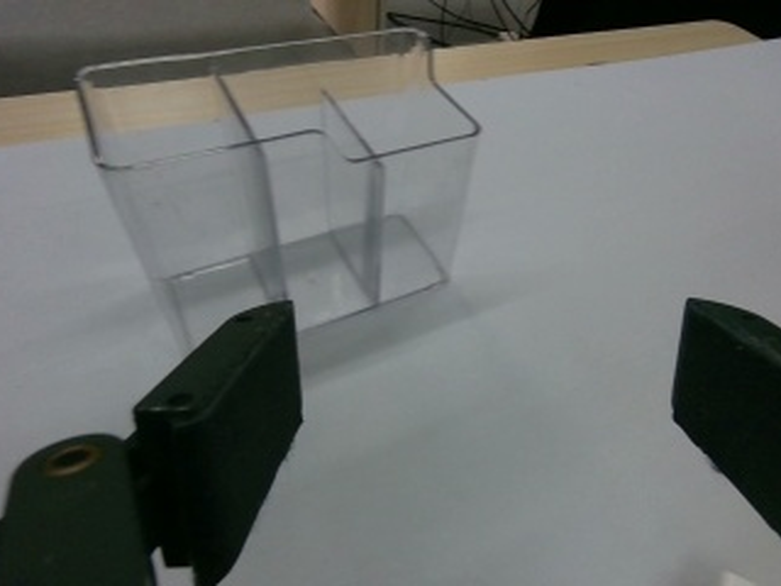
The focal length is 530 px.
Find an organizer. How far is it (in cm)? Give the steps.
Location: (284, 152)
Opposite edges: (117, 212), (475, 148)
Apparent size = sqrt((475 - 117)^2 + (212 - 148)^2) = 364 px
Physical size ≈ 12.8 cm
Depth = focal length * physical size / apparent size = 530 * 12.8 / 364 = 18.6 cm
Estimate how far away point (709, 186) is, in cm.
35.4
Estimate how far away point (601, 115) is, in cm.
39.9
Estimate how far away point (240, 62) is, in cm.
20.2
